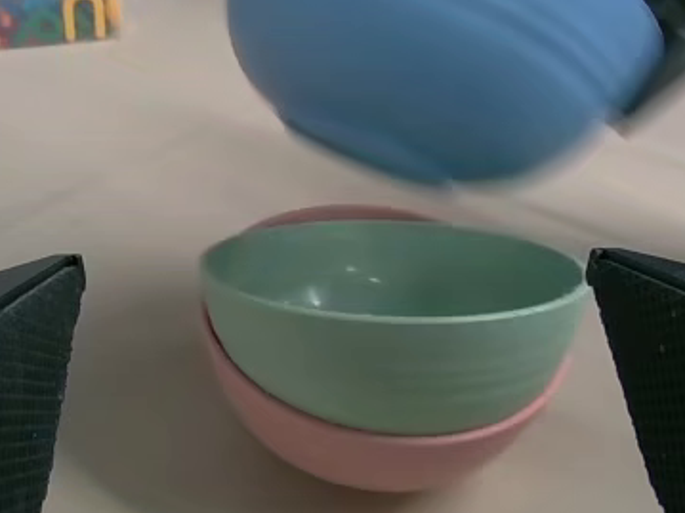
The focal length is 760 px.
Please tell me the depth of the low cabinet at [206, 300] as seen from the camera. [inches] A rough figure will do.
No low cabinet in view.
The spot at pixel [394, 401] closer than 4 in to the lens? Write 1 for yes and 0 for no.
0
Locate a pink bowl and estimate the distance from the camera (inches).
[369, 443], 9 in
